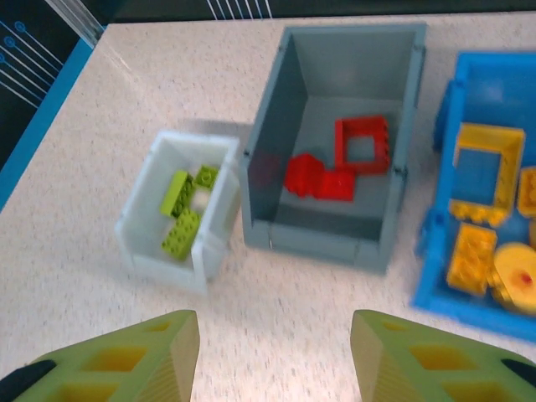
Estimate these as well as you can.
Question: To slide the blue bin at (435, 242) to the nearest side edge of the photo, which way should it move, left or right?
Answer: Right.

Question: Would nudging the camera leftward bring the blue bin at (435, 242) closer to the middle of the view?
Answer: No.

Question: If the white bin at (141, 251) were pushed sideways toward the image's middle, would it go left or right?
Answer: Right.

